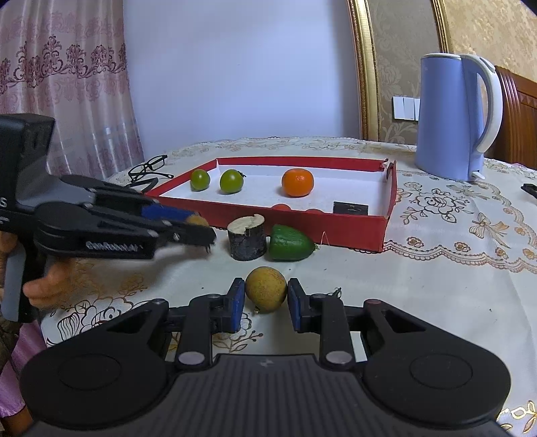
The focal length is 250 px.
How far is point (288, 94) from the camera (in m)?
0.979
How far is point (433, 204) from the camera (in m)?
0.274
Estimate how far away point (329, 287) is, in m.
0.181
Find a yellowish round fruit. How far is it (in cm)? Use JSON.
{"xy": [265, 282], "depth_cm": 13.9}
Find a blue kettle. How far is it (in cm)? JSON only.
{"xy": [453, 140], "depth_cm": 32.4}
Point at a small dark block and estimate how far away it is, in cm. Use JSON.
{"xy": [340, 208], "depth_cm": 21.9}
